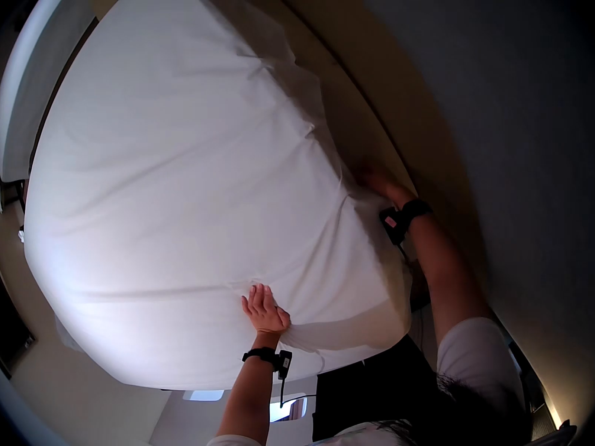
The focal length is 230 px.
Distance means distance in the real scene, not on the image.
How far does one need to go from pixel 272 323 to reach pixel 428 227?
1.250ft

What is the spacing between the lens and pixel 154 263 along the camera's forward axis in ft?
1.484

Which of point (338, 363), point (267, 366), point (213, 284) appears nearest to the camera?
point (267, 366)

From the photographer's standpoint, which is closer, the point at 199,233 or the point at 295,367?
the point at 199,233

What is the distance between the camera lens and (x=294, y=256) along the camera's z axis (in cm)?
39.9

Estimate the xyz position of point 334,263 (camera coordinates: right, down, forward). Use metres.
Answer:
(0.066, 0.073, 0.403)

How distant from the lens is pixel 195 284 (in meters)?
0.465

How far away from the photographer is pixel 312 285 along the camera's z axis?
0.427m

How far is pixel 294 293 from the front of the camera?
0.445m

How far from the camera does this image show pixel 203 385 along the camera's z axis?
0.708 m

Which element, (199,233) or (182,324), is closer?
(199,233)

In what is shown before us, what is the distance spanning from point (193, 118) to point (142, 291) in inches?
18.83

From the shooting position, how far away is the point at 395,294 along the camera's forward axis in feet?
1.418

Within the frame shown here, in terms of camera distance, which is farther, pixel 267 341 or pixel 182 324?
pixel 182 324

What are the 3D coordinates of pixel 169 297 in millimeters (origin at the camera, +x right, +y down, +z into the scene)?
(-330, 191, 498)

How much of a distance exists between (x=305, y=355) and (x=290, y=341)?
8.3 cm

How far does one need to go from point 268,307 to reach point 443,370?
367 mm

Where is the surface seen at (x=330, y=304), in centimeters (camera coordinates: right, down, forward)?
(6.8, 16.9, 44.8)

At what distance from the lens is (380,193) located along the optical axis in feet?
1.548

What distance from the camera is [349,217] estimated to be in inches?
14.62

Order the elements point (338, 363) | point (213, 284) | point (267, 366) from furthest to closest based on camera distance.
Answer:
point (338, 363) > point (213, 284) > point (267, 366)

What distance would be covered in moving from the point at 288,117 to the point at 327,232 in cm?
19.4

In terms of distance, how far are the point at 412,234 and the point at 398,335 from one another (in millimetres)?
265
